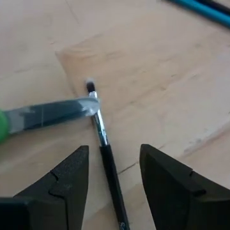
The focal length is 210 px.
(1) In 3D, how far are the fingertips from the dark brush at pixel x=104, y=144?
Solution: 0.010 m
